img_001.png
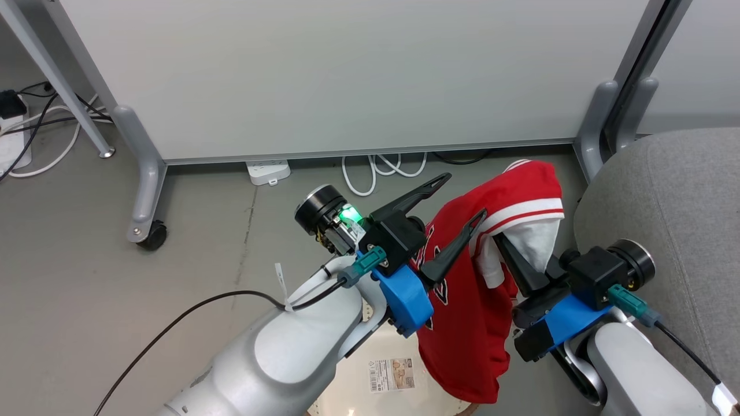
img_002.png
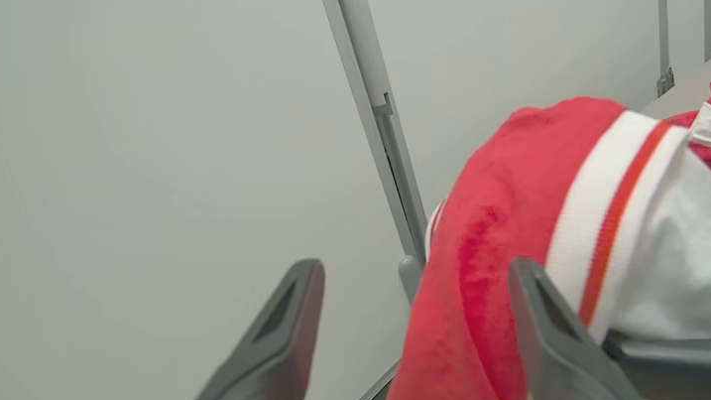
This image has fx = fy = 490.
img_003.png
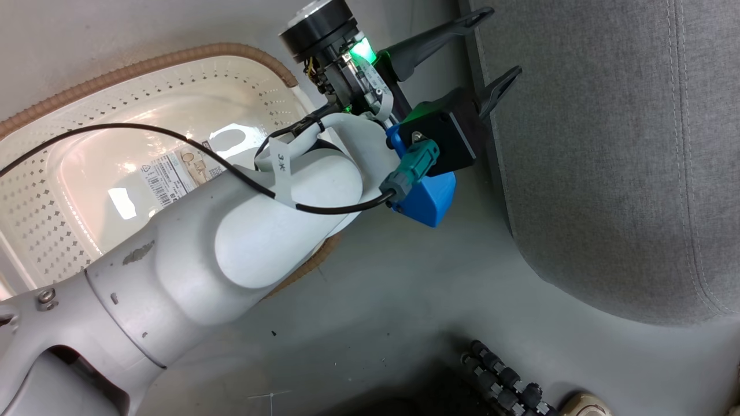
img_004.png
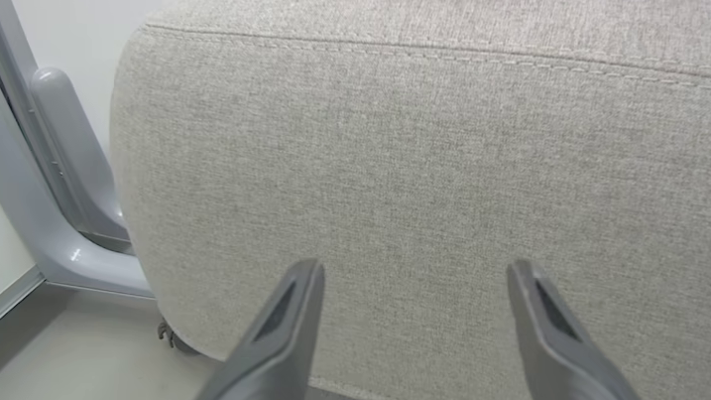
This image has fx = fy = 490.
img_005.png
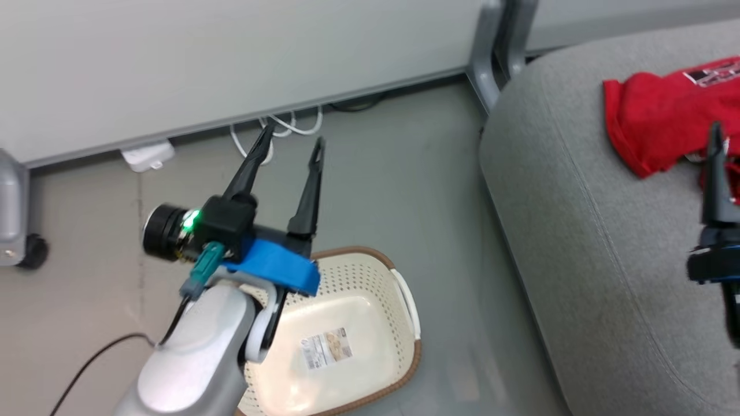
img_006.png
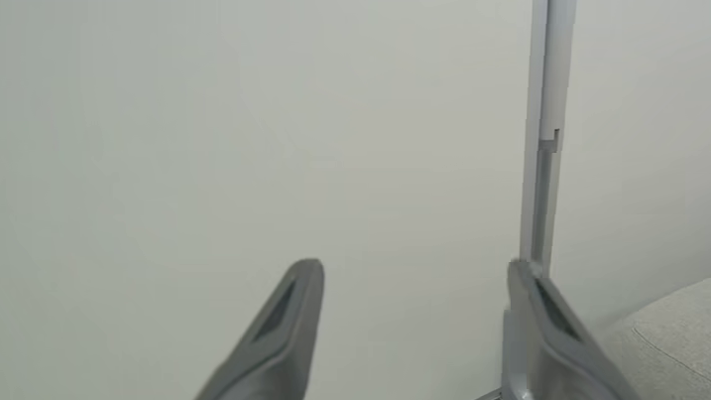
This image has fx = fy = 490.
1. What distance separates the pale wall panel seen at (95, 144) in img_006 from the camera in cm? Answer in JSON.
{"value_cm": 46.8}
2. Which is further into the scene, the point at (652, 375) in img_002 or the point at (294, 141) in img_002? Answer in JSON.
{"value": "point at (294, 141) in img_002"}
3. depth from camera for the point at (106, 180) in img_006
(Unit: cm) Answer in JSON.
{"value_cm": 47.7}
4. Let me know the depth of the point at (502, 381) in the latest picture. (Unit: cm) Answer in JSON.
{"value_cm": 75.8}
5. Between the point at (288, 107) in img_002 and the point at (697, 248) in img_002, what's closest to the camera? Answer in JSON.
{"value": "point at (697, 248) in img_002"}
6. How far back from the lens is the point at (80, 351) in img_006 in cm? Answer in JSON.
{"value_cm": 50.1}
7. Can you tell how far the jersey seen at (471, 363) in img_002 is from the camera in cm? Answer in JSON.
{"value_cm": 10.1}
